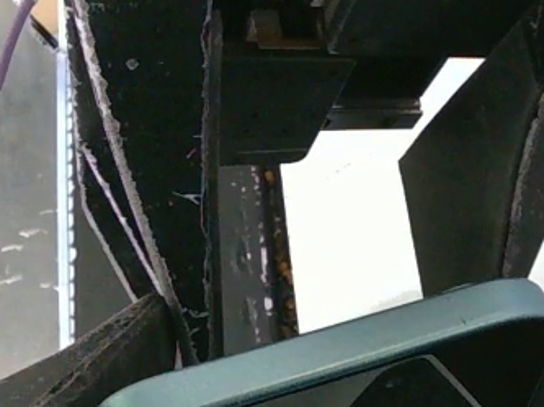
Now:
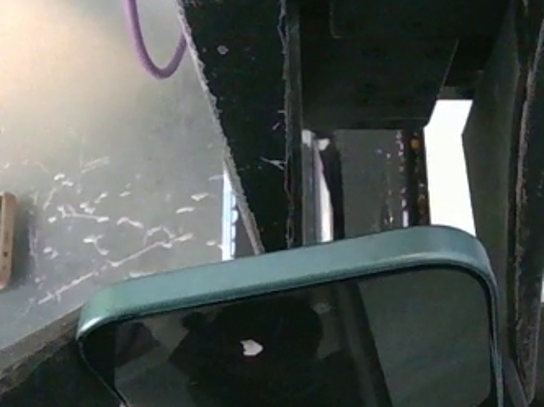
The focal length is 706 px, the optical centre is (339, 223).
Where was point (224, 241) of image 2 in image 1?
[61, 282]
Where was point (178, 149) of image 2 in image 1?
[0, 179]
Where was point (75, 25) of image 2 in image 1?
out of view
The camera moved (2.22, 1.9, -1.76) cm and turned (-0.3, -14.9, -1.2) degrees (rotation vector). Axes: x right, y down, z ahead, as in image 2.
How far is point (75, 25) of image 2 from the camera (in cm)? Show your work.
Match in image 1: out of view, so can't triangulate
Depth by eye ≈ 60.5 cm
